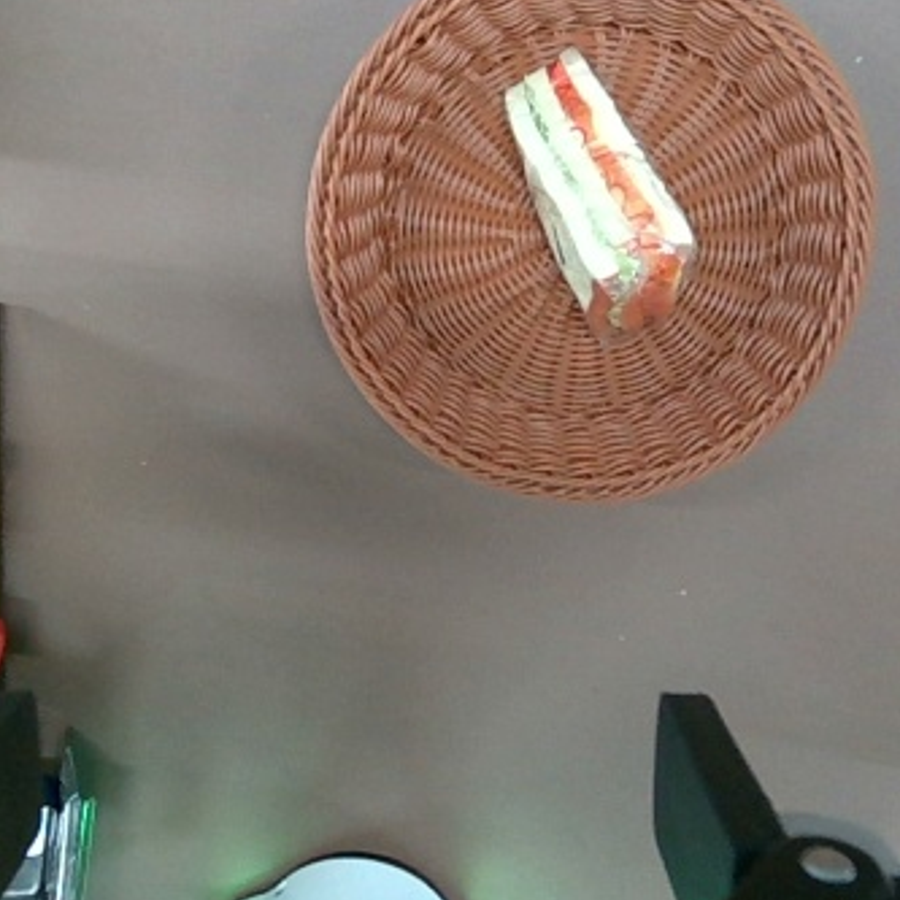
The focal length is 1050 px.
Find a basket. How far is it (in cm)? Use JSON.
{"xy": [431, 360], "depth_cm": 61.1}
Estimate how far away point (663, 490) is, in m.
0.577
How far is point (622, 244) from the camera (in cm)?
47.3
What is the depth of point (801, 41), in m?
0.511
